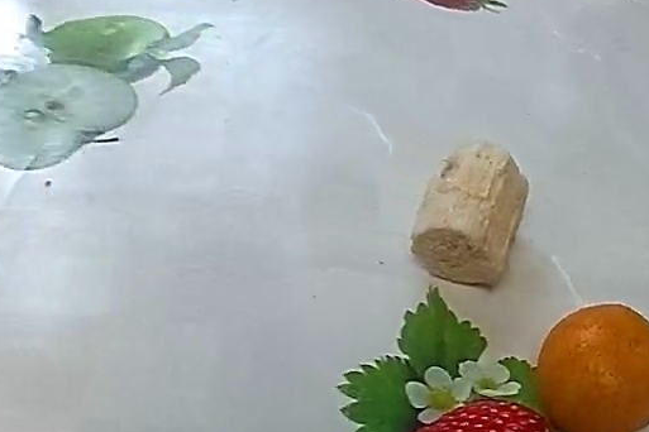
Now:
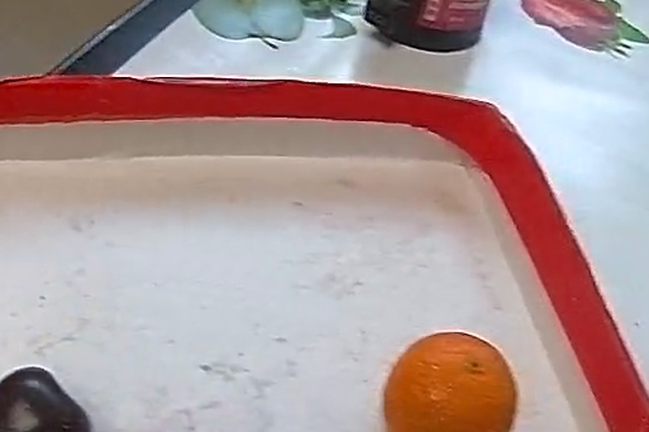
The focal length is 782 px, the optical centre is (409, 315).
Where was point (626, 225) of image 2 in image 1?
out of view
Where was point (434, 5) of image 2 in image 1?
out of view
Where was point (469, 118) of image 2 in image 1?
out of view
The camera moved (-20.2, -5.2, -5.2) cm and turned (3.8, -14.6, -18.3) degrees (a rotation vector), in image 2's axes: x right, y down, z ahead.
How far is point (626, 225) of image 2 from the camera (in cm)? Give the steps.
In image 1: out of view, so can't triangulate
Depth by eye ≈ 30.6 cm
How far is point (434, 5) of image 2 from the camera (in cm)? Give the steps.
In image 1: out of view, so can't triangulate
Depth by eye ≈ 33.5 cm
